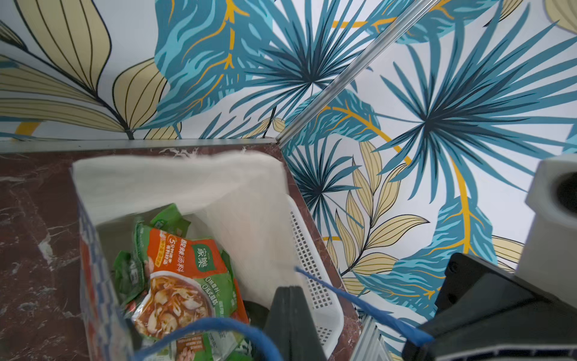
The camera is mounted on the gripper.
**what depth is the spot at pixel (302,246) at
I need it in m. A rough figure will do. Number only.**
0.56

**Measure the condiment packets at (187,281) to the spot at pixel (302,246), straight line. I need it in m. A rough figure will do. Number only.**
0.35

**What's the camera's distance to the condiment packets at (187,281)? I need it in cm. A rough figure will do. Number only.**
26

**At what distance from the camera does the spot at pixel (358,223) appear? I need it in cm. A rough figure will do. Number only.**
74

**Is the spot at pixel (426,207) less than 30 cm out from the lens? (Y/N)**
N

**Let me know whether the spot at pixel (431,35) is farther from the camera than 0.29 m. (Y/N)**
Y

